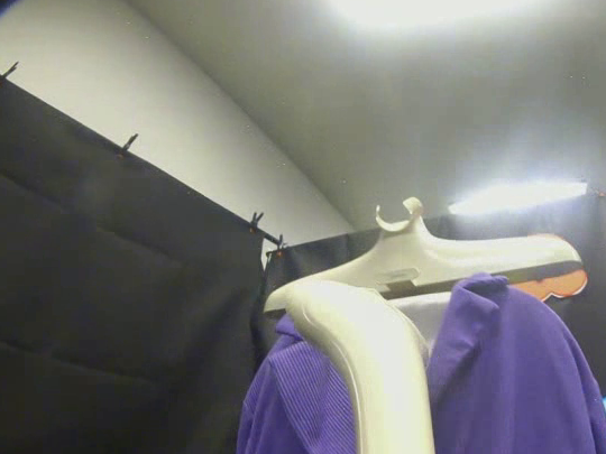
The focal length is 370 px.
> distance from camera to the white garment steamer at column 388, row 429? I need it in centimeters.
Estimated at 10.5 cm.
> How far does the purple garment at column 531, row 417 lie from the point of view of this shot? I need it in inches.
Looks like 7.7 in.
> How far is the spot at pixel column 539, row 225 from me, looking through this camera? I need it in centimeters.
I'd estimate 94.5 cm.
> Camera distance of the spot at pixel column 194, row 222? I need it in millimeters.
The spot at pixel column 194, row 222 sits about 1176 mm away.
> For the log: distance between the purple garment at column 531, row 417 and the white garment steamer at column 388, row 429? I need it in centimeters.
roughly 18.0 cm
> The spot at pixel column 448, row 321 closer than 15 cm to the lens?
no
